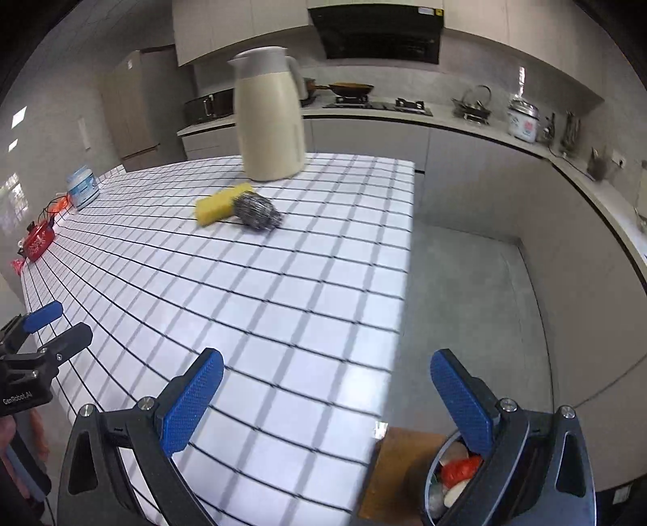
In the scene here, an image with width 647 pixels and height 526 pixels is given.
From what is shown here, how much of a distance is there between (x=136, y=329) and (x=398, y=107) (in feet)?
5.737

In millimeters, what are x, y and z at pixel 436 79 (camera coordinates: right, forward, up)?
(844, 1283, 1520)

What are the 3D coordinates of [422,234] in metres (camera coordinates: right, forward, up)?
(0.684, 1.642, 0.312)

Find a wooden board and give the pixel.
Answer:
[398, 465]

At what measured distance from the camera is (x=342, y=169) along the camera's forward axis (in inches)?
17.53

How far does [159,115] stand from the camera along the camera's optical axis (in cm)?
147.9

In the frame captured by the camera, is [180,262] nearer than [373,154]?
Yes

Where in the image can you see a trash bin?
(439, 486)

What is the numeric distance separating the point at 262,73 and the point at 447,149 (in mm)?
1368

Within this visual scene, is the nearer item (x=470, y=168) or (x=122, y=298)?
(x=122, y=298)

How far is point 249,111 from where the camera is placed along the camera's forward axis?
0.337 m

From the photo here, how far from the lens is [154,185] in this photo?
0.531 meters

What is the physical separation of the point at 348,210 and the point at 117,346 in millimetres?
348

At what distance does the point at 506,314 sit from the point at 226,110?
258.5cm

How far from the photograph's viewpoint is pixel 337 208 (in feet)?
1.134

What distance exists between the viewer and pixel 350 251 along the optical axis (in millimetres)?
278

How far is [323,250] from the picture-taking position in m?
0.282

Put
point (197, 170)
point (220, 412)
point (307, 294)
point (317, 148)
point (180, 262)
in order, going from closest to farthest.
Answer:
point (220, 412)
point (307, 294)
point (180, 262)
point (197, 170)
point (317, 148)

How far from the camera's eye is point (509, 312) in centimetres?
114.8
